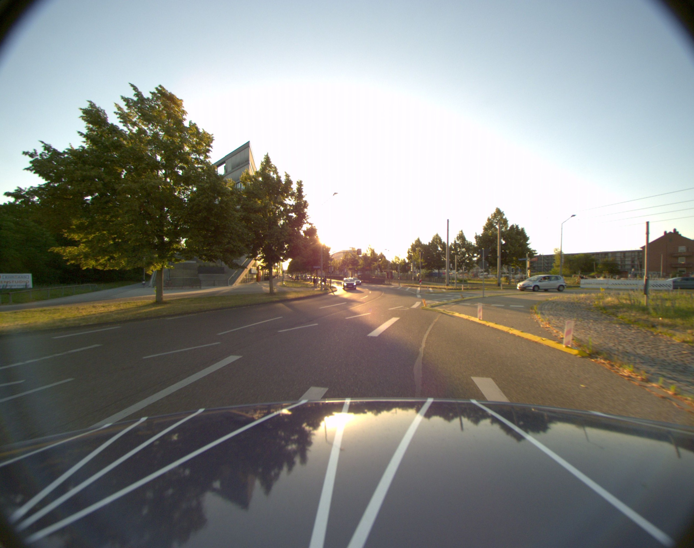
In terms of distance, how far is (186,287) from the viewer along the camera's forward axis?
100ft

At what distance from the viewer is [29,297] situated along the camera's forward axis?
1709 centimetres

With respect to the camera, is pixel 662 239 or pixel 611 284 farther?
pixel 662 239

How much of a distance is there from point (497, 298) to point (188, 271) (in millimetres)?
42808

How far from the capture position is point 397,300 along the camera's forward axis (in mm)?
16327

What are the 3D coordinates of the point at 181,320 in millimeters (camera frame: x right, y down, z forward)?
(-6848, 1787, 9972)

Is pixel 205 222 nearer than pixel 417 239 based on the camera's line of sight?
Yes

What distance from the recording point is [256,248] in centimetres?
2053

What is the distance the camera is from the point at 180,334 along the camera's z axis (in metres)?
7.42

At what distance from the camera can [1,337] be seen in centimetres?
701

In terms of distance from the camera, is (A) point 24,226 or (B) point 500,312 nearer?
(B) point 500,312

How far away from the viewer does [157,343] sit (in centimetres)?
644

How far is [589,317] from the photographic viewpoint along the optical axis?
8087 mm

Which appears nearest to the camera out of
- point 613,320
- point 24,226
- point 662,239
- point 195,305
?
point 613,320

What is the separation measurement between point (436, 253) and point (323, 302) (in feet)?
181

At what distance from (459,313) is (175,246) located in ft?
55.6

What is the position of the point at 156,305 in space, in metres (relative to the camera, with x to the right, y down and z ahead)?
(-11.76, 1.80, 14.97)

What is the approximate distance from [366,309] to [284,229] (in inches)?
424

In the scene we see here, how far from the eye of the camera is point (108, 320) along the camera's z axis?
973 cm

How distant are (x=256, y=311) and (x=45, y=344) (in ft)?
21.8

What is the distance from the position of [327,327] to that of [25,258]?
47.3 m

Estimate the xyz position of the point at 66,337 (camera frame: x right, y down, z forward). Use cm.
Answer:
(-851, 184, 736)

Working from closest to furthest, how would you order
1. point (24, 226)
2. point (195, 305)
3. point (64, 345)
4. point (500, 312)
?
point (64, 345)
point (500, 312)
point (195, 305)
point (24, 226)
